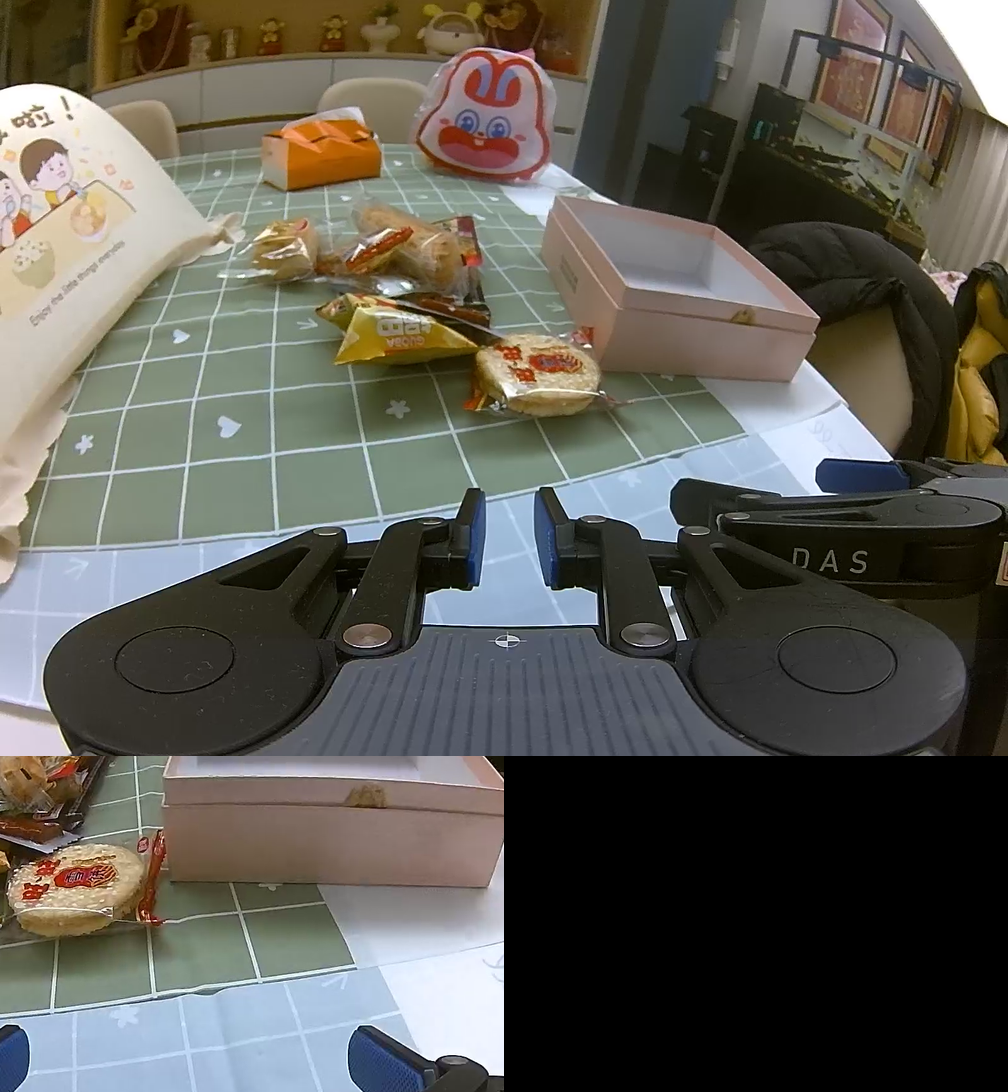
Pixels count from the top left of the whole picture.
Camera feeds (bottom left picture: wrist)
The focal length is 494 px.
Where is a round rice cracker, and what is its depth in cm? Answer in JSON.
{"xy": [76, 898], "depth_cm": 25.2}
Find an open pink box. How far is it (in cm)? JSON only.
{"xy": [333, 798], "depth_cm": 24.8}
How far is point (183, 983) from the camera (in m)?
0.237
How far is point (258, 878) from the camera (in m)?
0.286
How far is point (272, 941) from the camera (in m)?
0.253
